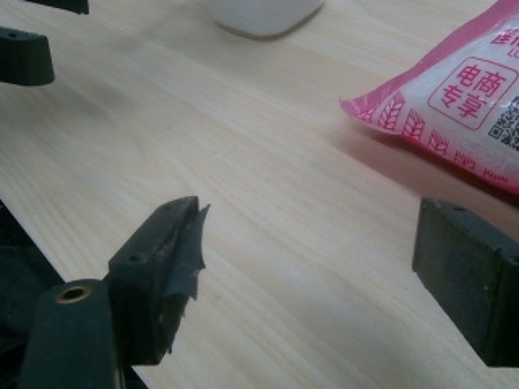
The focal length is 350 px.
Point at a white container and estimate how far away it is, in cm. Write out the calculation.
Location: (255, 18)
Endpoints: (214, 18), (305, 18)
Size in the image = 305 − 214 = 91 px
Physical size ≈ 6.5 cm
Depth = focal length × physical size / size in the image = 350 × 6.5 / 91 = 25.0 cm
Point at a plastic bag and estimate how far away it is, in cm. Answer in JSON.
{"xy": [506, 101], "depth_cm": 12.3}
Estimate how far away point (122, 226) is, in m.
0.168
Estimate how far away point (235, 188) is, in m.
0.172
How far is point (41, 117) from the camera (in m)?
0.228
